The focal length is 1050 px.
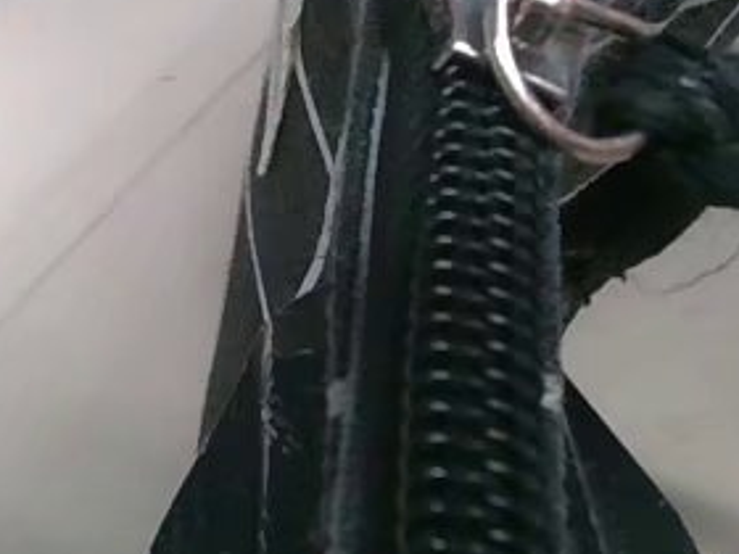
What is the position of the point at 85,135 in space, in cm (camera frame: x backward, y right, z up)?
(-24.9, -6.9, 3.4)

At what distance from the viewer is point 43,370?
0.201 metres

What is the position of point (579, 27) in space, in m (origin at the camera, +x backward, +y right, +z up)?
(-0.071, 0.014, 0.017)

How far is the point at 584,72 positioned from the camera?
71 millimetres

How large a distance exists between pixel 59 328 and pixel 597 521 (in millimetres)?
160

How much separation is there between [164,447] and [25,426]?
0.101 feet

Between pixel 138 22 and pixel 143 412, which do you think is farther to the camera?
pixel 138 22

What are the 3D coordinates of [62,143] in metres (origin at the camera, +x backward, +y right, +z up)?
(-0.249, -0.075, 0.033)

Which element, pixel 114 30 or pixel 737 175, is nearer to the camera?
pixel 737 175

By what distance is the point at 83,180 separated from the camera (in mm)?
238

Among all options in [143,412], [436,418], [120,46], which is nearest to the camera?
[436,418]

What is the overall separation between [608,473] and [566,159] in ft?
0.070

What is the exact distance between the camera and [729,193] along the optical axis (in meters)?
0.076

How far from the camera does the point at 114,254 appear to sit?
0.219 meters

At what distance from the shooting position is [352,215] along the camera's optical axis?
0.071 m

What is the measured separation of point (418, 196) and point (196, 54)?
0.682 feet

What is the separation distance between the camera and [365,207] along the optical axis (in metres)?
0.069

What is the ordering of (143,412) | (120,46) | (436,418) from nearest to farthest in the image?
1. (436,418)
2. (143,412)
3. (120,46)

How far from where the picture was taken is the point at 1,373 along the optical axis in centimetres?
20.4

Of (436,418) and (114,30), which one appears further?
(114,30)

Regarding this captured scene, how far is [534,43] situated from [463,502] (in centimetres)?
3.0

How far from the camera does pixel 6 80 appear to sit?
0.274 meters
